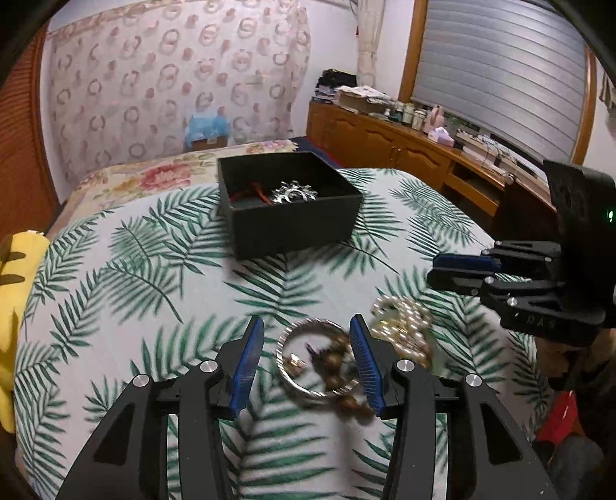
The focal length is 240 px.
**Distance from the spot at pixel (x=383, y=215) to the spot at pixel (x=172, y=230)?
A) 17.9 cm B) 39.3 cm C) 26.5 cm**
C

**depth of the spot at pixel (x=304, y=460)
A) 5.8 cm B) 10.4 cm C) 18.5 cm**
B

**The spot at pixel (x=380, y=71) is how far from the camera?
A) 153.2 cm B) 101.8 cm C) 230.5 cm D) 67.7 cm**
A

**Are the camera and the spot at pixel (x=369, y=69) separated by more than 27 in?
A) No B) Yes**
B

